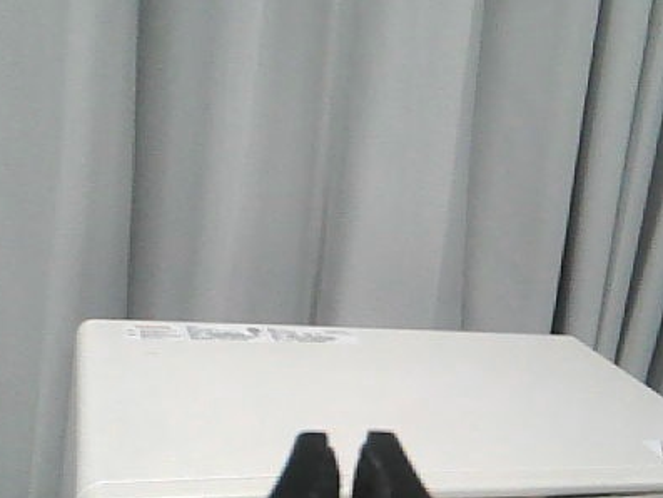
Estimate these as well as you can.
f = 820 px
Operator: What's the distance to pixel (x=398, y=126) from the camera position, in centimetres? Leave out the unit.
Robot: 62.9
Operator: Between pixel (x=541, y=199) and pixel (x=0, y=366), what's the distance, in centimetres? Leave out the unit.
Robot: 45.8
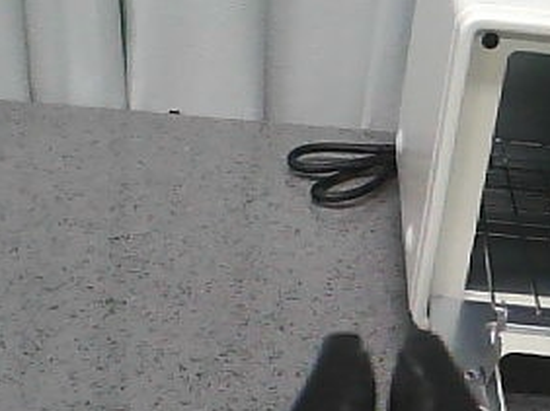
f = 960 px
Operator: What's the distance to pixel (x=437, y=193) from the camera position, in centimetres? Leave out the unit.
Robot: 46.2
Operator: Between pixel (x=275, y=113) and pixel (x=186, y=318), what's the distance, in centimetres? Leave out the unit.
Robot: 27.0
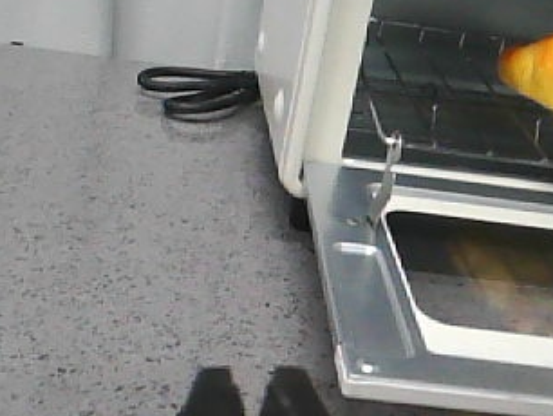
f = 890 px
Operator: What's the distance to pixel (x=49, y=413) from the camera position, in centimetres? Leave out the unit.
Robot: 28.8
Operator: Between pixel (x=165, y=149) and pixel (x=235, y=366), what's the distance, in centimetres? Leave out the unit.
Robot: 21.0
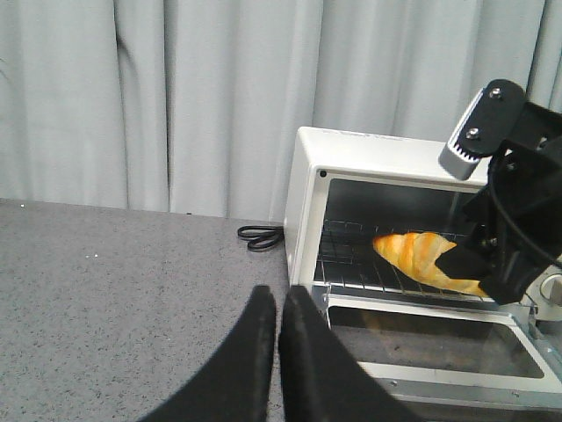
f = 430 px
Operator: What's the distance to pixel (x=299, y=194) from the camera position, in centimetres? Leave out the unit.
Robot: 53.6
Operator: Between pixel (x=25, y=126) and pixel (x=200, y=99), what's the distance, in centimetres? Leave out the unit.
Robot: 29.9
